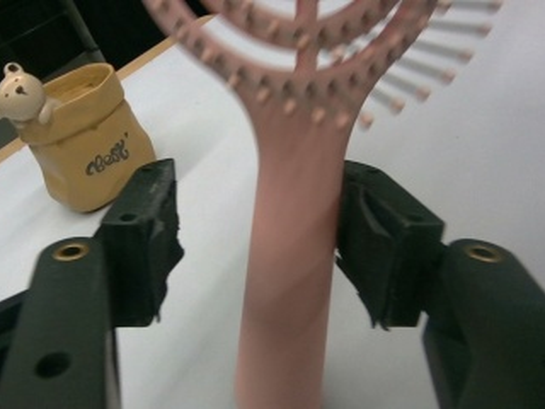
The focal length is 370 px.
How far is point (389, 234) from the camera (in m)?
0.077
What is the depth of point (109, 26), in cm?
164.3
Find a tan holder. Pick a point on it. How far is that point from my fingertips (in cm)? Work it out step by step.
Where the fingertips would meet: at (265, 225), depth ≈ 11.2 cm
Tan holder: at (89, 147), depth ≈ 24.1 cm
Forward = object depth - fingertip depth = 24.1 - 11.2 = 12.9 cm
Right of the fingertips ≈ -10.3 cm
Down from the fingertips ≈ -4.3 cm
Straight-line distance = √(forward² + right² + down²) = √(12.9² + (-10.3)² + (-4.3)²) = 17.1 cm
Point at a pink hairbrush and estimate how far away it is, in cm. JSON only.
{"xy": [302, 101], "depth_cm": 8.2}
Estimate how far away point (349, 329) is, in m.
0.156
